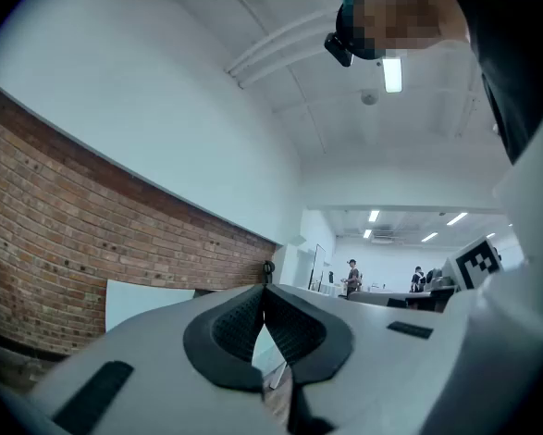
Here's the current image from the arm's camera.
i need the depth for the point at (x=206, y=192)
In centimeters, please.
Estimated at 97.2 cm.

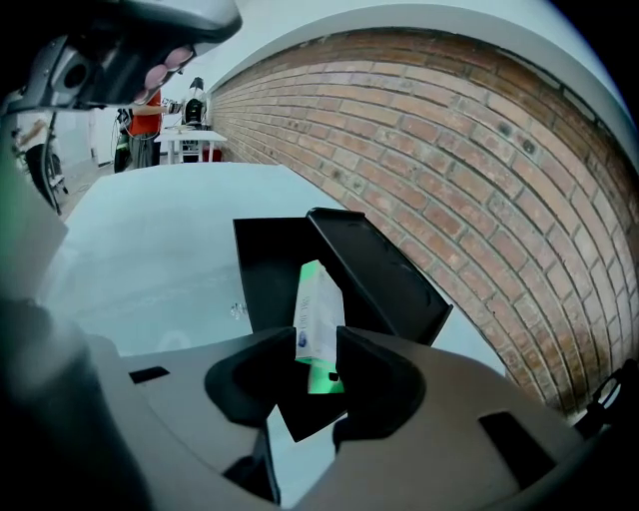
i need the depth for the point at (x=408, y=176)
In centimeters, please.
Estimated at 34.8 cm.

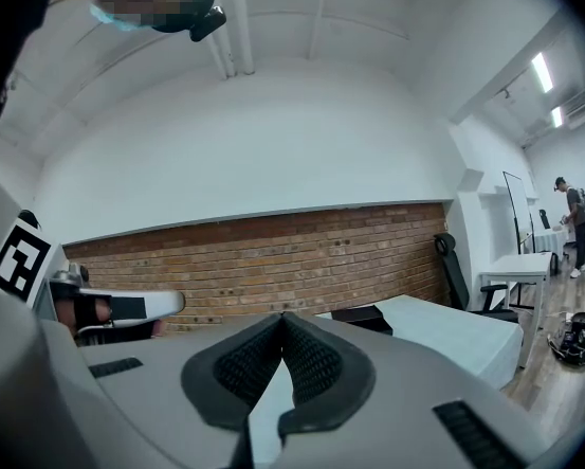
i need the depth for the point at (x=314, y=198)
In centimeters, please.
Estimated at 92.1 cm.

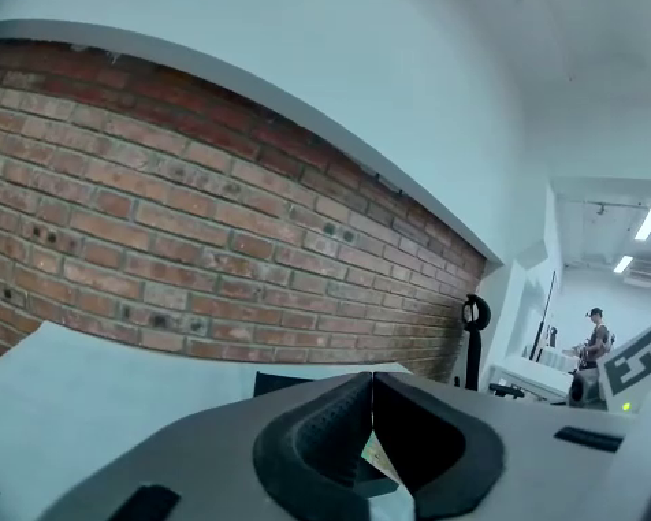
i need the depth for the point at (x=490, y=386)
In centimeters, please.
Estimated at 88.6 cm.

